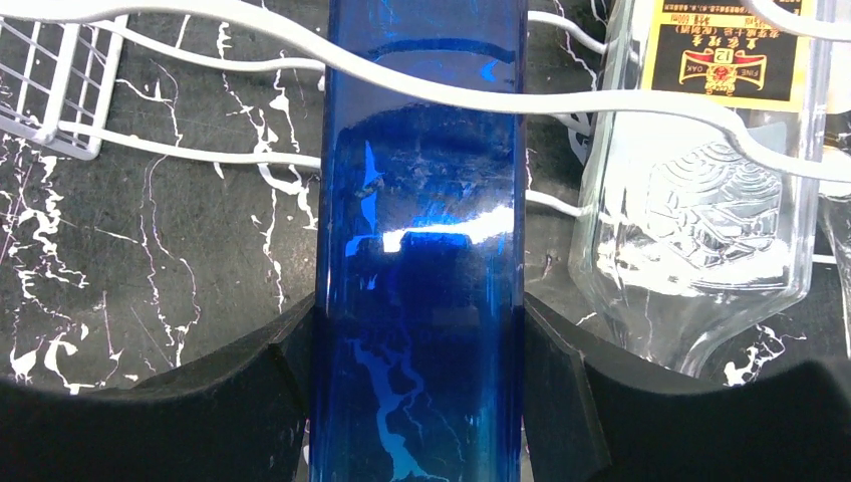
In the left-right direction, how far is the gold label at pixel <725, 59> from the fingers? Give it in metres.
0.095 m right
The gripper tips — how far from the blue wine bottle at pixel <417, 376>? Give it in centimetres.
approx. 3.9 cm
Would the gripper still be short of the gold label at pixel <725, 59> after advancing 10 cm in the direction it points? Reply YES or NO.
NO
